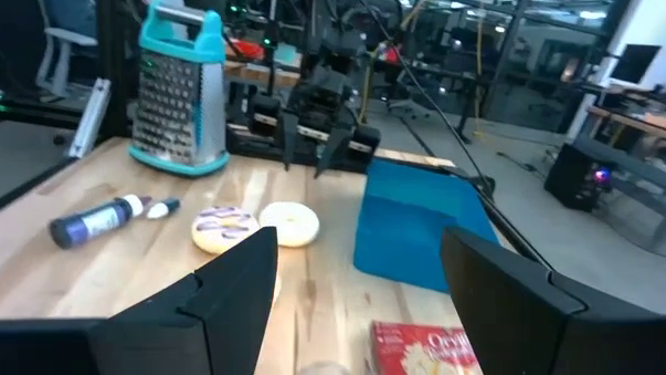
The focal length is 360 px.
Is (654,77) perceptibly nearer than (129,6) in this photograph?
No

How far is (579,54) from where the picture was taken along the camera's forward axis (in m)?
4.58

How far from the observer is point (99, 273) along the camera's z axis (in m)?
0.37

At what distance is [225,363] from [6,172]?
2.73 metres

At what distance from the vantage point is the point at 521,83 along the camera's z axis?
187.96 inches

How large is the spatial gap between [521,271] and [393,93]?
16.130ft

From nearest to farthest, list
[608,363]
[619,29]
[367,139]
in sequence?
[608,363] < [367,139] < [619,29]

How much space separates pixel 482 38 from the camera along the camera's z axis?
14.889 feet

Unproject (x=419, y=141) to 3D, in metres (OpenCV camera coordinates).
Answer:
(0.911, -0.493, 3.797)

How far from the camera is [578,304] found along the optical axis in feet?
0.20

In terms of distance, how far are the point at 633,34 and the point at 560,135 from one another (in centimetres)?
140.0

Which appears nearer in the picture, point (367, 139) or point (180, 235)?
point (180, 235)

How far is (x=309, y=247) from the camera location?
0.49 metres

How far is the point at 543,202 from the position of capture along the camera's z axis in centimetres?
311.4

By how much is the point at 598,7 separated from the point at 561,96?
1113 mm

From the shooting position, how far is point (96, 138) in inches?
25.43

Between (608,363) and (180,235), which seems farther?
(180,235)

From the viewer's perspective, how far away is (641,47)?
3.40 meters

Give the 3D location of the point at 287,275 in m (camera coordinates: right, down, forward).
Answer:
(-0.054, 0.105, 0.429)

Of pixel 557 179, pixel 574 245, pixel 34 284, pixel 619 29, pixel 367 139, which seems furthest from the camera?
pixel 619 29

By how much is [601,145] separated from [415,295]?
3.65 m

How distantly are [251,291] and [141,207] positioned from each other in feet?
1.48

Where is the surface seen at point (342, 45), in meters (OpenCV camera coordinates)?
(0.014, -0.194, 0.490)
